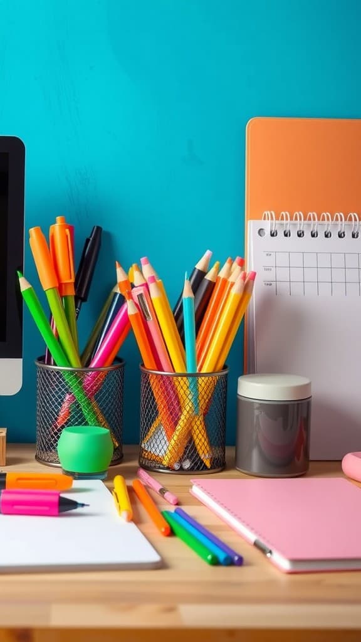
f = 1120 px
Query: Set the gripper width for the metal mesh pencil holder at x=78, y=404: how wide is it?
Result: approx. 4 in
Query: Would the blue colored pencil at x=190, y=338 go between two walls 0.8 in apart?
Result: yes
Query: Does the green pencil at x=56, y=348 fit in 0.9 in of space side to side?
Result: yes
